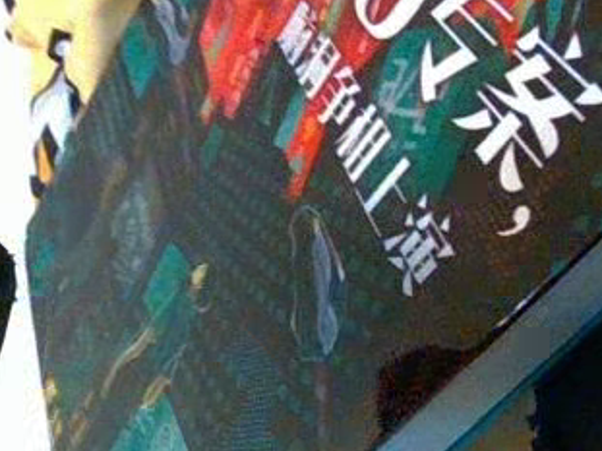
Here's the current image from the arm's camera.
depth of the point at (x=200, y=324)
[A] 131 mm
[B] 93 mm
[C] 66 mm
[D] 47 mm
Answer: A
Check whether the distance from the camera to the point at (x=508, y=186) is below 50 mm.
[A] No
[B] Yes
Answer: A
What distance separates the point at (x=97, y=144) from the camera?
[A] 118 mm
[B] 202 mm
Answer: B
